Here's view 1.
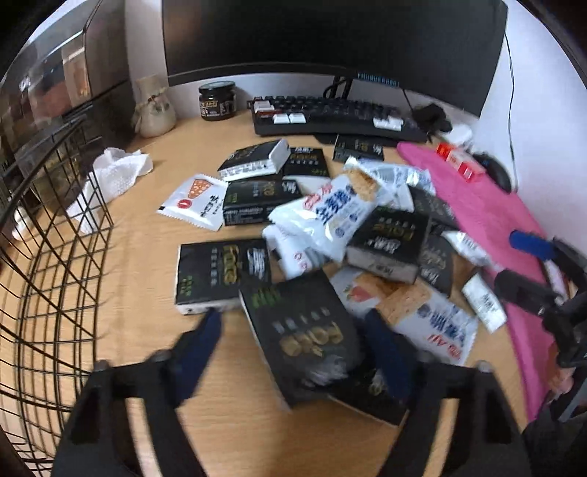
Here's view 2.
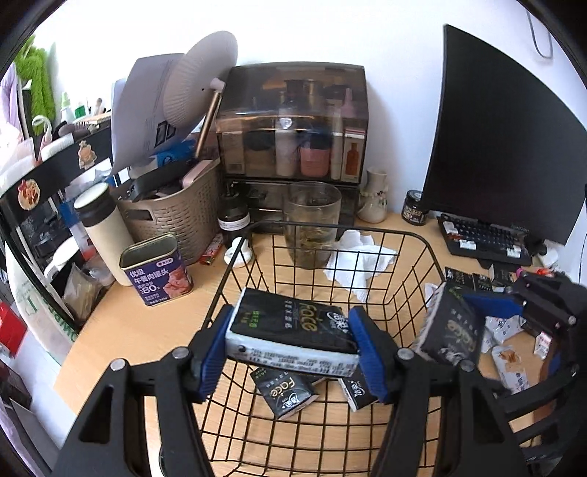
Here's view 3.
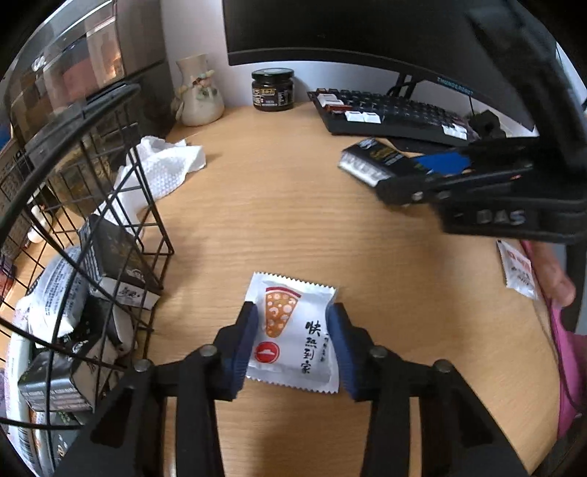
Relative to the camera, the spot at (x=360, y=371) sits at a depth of 6.7 cm.
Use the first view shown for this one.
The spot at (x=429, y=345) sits 10.6 cm from the camera.
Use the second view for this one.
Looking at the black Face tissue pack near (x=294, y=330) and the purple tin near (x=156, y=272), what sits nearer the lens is the black Face tissue pack.
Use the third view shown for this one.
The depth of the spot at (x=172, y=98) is 26.6 cm.
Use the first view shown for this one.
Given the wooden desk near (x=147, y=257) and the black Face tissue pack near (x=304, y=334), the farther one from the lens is the wooden desk.
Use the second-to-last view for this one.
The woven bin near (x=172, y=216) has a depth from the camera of 29.6 cm.
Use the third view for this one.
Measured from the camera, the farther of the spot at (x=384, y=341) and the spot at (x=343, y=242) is the spot at (x=343, y=242).
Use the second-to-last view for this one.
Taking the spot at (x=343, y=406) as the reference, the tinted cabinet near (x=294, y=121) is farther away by 9.8 cm.
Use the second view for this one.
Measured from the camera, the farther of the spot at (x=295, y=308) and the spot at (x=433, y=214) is the spot at (x=433, y=214).
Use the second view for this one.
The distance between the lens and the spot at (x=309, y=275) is 35.2 cm.
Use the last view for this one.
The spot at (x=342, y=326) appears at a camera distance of 9.5 cm.
